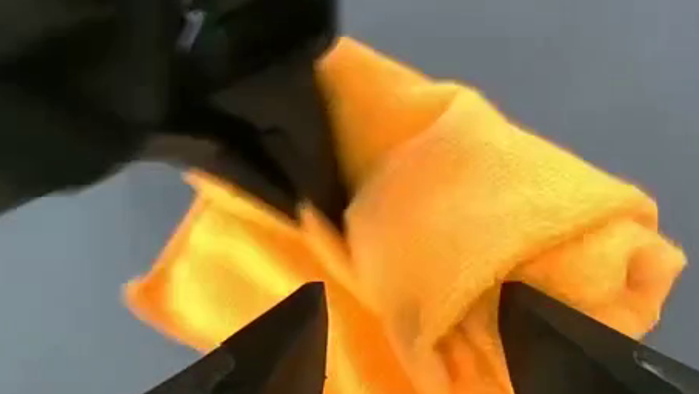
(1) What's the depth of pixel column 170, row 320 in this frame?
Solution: around 19.0cm
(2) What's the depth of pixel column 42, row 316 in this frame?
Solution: around 21.3cm
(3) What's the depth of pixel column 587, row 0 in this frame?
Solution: around 17.8cm
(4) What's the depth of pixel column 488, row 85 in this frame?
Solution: around 17.9cm
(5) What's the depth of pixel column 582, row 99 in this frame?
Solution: around 16.6cm
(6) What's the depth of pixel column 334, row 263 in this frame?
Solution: around 16.5cm
